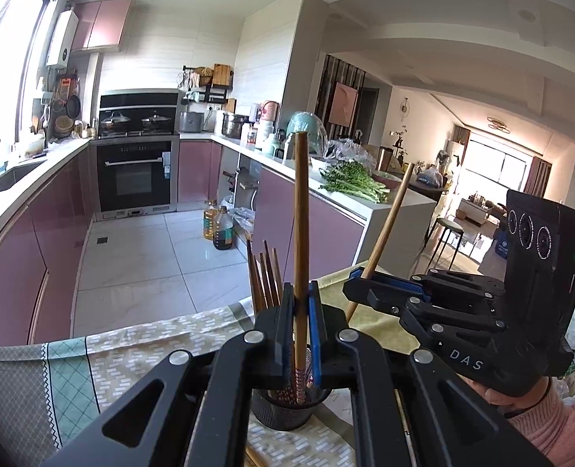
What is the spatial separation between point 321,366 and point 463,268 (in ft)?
12.554

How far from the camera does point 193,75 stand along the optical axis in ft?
6.809

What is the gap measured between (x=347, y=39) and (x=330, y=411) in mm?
3359

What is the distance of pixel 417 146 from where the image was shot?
4.732m

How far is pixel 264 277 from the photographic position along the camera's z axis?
0.817 feet

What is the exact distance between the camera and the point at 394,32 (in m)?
1.677

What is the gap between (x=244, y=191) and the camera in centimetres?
178.3

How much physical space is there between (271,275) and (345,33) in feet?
10.471

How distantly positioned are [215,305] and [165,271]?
1.526 ft

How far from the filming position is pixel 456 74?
2292mm

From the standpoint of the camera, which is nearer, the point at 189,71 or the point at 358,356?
the point at 358,356

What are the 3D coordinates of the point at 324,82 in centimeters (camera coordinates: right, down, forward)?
(51.9, -220.5, 303.3)

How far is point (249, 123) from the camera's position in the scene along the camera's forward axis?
1916 mm

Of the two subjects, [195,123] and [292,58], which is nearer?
[292,58]

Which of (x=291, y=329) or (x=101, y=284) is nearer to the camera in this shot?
(x=291, y=329)

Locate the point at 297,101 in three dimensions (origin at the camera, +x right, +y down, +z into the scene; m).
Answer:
(0.074, -1.042, 1.721)

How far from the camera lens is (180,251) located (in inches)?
68.45
